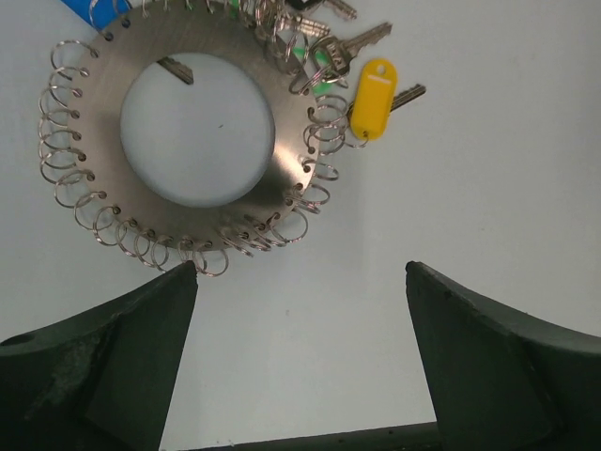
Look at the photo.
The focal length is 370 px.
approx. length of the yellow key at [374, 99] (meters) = 0.047
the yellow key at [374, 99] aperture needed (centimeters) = 2.2
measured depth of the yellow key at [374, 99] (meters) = 0.218
